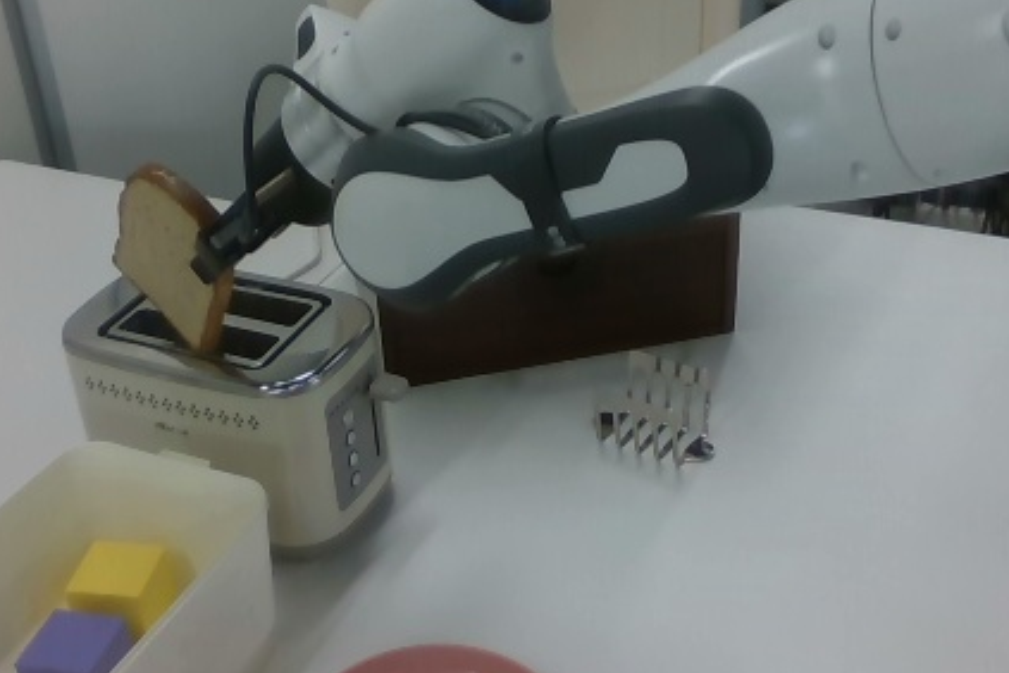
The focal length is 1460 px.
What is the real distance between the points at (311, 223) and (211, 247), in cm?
6.9
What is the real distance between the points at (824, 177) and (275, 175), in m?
0.39
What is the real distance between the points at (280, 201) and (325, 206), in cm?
3.0
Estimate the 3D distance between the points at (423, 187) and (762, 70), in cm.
18.3
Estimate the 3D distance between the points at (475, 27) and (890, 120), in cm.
24.5
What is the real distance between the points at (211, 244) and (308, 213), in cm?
7.0
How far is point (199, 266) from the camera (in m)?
1.05
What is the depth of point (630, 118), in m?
0.69
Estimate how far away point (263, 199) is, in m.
0.96
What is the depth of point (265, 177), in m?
0.95
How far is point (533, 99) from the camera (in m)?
0.82
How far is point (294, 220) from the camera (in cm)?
96.3
